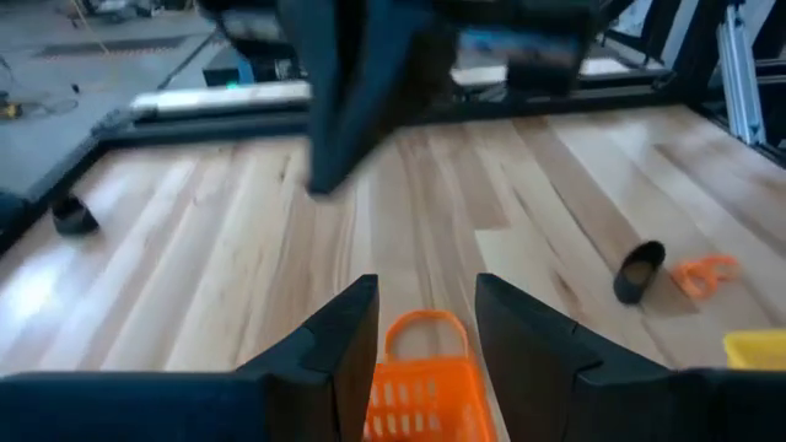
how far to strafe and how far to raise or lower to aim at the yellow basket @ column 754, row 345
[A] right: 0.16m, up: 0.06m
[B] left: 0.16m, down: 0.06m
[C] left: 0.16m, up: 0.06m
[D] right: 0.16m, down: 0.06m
D
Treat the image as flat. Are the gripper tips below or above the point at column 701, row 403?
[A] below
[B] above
B
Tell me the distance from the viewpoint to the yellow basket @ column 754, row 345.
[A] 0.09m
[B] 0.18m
B
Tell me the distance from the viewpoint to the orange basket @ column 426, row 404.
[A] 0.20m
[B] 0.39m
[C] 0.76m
A
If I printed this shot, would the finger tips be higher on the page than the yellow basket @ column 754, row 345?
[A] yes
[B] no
A
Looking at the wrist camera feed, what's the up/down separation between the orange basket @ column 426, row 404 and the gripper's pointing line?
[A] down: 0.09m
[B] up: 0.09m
A
